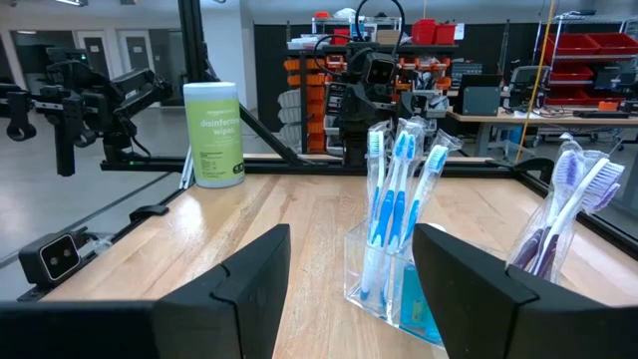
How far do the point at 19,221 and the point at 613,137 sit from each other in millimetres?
6399

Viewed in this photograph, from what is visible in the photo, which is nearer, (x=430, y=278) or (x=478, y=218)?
(x=430, y=278)

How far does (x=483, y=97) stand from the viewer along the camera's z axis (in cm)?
210.9

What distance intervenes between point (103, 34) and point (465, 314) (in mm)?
6129

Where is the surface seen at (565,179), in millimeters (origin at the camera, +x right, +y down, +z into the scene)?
(201, -1, 260)

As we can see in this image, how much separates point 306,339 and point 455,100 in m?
2.309

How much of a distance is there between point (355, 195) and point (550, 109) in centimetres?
239.1

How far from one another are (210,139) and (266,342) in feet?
2.016

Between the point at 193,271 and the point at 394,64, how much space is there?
44.8 cm

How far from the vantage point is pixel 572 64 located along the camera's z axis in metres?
3.956

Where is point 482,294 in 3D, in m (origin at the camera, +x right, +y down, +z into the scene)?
(0.034, 0.024, 0.068)

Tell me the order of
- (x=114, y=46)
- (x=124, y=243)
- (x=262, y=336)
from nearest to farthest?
(x=262, y=336)
(x=124, y=243)
(x=114, y=46)

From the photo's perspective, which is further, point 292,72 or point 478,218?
point 292,72

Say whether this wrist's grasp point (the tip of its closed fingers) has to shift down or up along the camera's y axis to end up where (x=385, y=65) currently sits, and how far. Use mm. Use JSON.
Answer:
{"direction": "up", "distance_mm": 215}

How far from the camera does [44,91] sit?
1.993 feet

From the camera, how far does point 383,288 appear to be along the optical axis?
32.5 centimetres

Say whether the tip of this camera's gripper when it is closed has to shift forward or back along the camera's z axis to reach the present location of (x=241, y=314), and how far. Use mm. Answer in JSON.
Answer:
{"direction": "back", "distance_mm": 49}

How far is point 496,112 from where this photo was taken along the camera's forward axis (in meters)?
2.136

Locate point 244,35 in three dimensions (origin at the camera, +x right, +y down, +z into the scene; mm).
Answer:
(-1236, -2357, 5198)

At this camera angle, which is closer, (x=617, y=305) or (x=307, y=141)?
(x=617, y=305)

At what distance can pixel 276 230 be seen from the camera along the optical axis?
0.098 meters

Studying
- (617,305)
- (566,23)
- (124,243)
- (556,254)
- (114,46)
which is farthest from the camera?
(114,46)

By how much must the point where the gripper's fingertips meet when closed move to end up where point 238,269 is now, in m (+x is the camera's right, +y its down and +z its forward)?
(-0.029, 0.001, -0.039)

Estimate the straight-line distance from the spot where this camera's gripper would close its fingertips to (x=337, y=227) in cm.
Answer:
40.7

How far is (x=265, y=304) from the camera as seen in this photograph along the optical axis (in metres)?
0.075

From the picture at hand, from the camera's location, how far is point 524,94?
2.835 metres

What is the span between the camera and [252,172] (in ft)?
2.543
